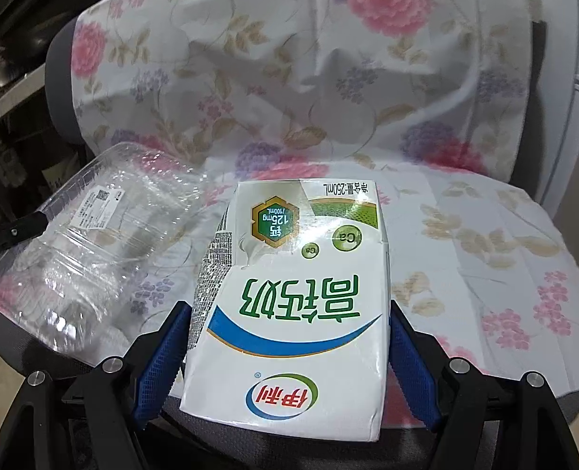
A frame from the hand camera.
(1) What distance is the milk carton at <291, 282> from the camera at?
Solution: 4.2 inches, roughly.
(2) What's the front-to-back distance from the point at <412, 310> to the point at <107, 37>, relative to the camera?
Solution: It's 5.1 inches farther away.
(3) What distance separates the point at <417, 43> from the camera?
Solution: Approximately 11.2 inches.
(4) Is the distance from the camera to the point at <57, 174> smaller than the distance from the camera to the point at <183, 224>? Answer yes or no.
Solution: No.
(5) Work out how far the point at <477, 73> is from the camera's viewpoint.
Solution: Roughly 10.9 inches from the viewpoint.
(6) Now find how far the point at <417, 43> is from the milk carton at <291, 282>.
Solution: Roughly 13.8 inches.
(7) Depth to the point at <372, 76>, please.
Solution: Close to 12.7 inches.
